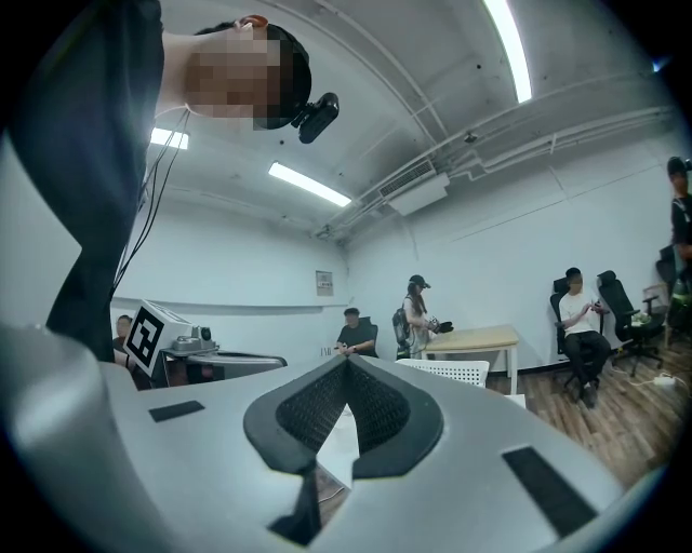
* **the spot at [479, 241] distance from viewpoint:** 202.5 cm
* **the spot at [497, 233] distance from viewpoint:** 182.1 cm
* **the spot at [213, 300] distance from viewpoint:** 212.0 cm
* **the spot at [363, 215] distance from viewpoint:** 308.7 cm
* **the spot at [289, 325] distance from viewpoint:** 291.7 cm
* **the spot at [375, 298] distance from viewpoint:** 335.9 cm
